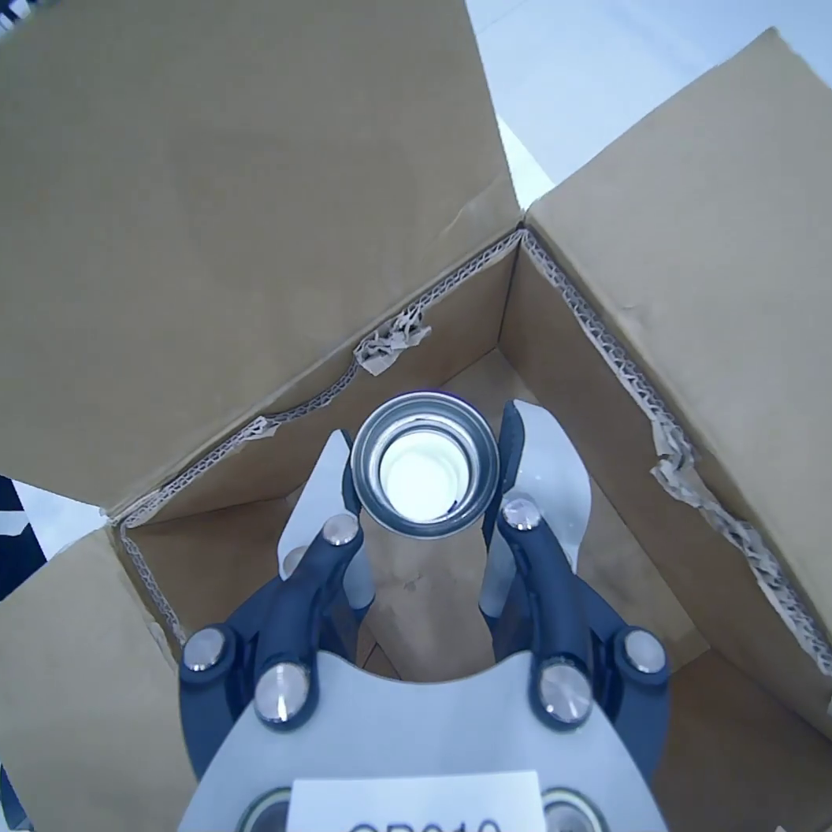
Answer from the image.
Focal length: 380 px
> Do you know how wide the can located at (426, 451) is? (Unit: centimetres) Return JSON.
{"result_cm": 4.0}
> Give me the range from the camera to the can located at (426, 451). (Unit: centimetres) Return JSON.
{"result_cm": 10.0}
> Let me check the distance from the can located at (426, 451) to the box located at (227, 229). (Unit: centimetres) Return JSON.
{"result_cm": 9.1}
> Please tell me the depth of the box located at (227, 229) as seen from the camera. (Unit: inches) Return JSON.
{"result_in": 4.4}
